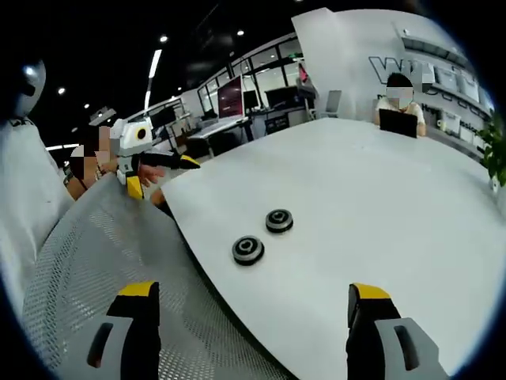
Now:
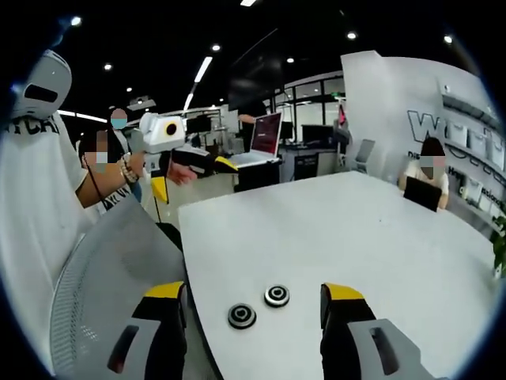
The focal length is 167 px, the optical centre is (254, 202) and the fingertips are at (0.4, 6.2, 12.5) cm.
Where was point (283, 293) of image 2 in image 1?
[285, 215]
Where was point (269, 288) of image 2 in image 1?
[269, 214]
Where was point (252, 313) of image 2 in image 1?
[258, 243]
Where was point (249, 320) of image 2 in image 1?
[257, 251]
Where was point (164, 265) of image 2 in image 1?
[155, 230]
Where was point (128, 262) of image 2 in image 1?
[115, 229]
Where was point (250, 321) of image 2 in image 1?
[257, 251]
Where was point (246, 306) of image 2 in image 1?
[250, 237]
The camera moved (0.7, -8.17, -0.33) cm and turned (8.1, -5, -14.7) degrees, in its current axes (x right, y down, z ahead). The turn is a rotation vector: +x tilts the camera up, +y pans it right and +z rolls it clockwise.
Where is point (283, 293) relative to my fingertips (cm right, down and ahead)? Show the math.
In image 1: (285, 215)
Lens distortion: too large to triangulate
Depth by eye ≈ 24.6 cm
Right of the camera ≈ 4.8 cm
Down from the camera ≈ 15.1 cm
From the fingertips = (right, down, depth) - fingertips = (4.8, 15.1, 24.6) - (0.4, 6.2, 12.5) = (4.4, 8.9, 12.1) cm
Would the fingertips close on that exact spot? no
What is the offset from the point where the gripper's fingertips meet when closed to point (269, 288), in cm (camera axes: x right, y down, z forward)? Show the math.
In image 1: (269, 214)
Lens distortion: too large to triangulate
Depth by eye ≈ 25.8 cm
Right of the camera ≈ 2.6 cm
Down from the camera ≈ 14.7 cm
From the fingertips = (right, down, depth) - fingertips = (2.6, 14.7, 25.8) - (0.4, 6.2, 12.5) = (2.2, 8.5, 13.3) cm
Would the fingertips close on that exact spot? no
